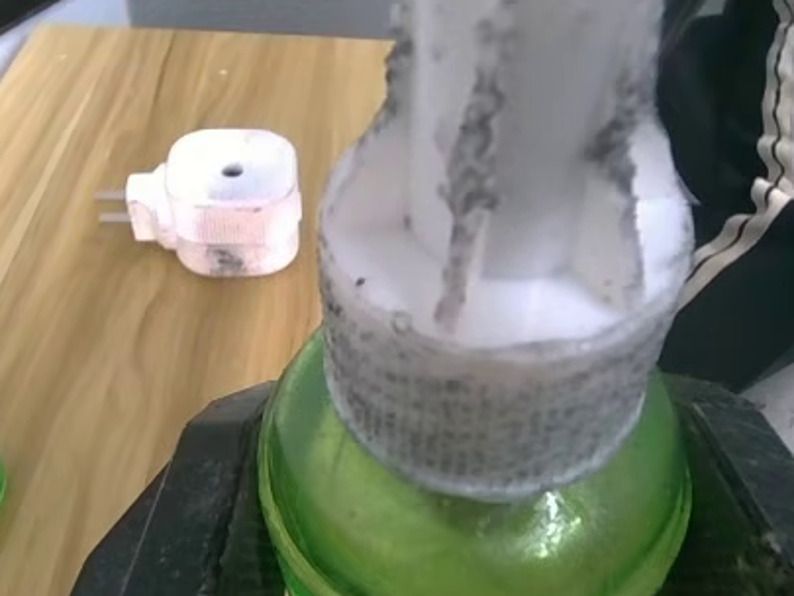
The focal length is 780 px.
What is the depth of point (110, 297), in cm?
32.2
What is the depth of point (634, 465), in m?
0.066
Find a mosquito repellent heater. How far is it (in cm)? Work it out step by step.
Location: (224, 202)
Endpoints: (126, 202), (300, 202)
Apparent size = 300 − 126 = 174 px
Actual size ≈ 7.3 cm
Depth = focal length × actual size ÷ apparent size = 780 × 7.3 ÷ 174 = 32.7 cm
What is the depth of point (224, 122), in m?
0.415
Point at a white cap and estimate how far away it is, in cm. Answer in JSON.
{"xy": [504, 173], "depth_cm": 5.1}
